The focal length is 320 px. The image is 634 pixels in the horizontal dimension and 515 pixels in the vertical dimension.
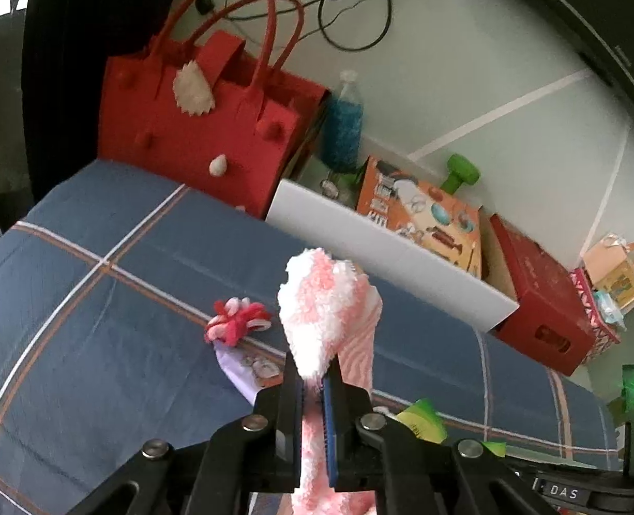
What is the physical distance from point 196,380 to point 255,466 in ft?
0.589

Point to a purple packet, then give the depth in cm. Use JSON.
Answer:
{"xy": [252, 369], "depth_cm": 23.6}

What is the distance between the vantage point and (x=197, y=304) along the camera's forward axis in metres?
0.264

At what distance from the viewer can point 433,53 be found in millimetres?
493

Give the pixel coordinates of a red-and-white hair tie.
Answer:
(236, 320)

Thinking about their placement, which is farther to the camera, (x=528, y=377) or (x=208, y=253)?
(x=528, y=377)

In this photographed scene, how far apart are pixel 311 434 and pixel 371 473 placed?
44 millimetres

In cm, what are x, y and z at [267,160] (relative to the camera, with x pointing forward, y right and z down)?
(37.6, -6.0, -12.0)

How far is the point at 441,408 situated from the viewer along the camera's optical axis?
0.294 metres

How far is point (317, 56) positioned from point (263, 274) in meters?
0.463

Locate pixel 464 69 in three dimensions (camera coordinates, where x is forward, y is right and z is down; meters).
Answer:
(0.498, 0.290, -0.375)

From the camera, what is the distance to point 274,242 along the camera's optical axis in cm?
36.1

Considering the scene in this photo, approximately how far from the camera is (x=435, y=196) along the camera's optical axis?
52.9 centimetres

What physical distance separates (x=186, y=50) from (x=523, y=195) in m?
0.747

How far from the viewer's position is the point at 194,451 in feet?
0.215

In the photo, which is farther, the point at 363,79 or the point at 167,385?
the point at 363,79

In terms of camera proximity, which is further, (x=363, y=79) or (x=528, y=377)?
(x=363, y=79)

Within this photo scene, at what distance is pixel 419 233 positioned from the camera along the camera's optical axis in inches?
18.78

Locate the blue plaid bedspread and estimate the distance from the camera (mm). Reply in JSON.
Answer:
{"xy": [102, 318], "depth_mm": 212}

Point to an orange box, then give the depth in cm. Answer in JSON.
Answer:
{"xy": [422, 214], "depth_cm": 49.8}

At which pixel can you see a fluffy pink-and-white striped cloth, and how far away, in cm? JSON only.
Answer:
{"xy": [327, 307], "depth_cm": 11.0}

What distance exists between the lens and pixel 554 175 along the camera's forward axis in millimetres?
578

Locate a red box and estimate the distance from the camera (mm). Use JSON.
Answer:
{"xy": [546, 302], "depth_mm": 492}
